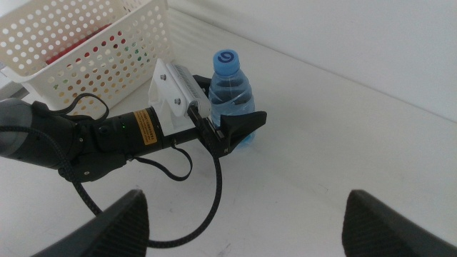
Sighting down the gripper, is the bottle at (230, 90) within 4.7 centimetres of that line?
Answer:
yes
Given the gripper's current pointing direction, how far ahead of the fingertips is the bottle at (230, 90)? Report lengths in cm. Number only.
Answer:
29.3
